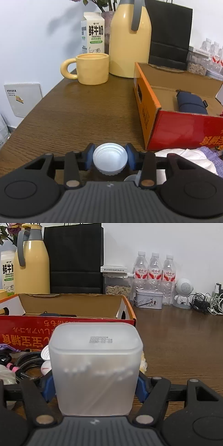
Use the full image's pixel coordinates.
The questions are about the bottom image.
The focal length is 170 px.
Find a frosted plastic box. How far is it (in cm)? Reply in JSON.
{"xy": [96, 366], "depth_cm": 9.4}
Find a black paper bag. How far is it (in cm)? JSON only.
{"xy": [76, 256], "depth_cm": 62.6}
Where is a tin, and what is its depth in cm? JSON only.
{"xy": [147, 300], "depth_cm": 62.3}
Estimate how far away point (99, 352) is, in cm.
9.1
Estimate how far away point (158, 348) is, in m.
0.328
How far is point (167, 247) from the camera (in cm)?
65.4
